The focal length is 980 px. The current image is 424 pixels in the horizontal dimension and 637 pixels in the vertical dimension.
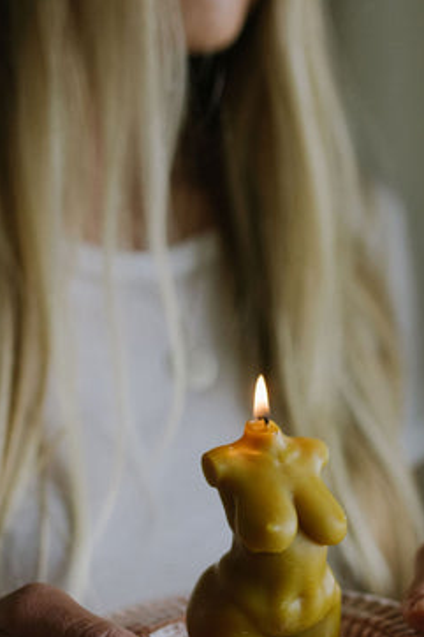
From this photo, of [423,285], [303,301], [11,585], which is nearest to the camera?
[11,585]

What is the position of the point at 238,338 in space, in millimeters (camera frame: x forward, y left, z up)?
(779, -21, -16)

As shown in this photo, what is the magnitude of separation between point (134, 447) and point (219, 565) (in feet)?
0.83

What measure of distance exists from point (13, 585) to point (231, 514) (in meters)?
0.28

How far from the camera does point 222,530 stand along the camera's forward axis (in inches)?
21.3

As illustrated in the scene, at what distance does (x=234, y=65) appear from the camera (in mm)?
868

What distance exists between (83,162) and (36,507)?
0.89 feet

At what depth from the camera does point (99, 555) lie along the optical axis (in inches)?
26.8

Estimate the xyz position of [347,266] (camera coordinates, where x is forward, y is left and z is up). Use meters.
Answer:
(0.86, -0.12, 0.05)

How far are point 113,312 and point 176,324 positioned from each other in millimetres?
49

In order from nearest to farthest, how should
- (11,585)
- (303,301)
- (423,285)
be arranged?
(11,585)
(303,301)
(423,285)

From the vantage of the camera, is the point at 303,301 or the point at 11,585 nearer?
the point at 11,585

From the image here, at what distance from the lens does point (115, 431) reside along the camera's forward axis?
0.71 meters

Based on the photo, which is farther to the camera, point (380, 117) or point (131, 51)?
point (380, 117)

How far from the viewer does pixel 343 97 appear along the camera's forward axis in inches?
41.4

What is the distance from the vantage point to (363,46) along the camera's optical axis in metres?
1.07

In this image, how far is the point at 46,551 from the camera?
67 centimetres

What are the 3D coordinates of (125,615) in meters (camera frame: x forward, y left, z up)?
(0.53, 0.05, -0.16)

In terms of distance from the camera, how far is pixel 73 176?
77 cm

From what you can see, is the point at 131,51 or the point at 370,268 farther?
the point at 370,268

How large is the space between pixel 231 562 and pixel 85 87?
45cm

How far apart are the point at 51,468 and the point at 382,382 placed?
0.31 m

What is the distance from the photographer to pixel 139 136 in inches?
30.4
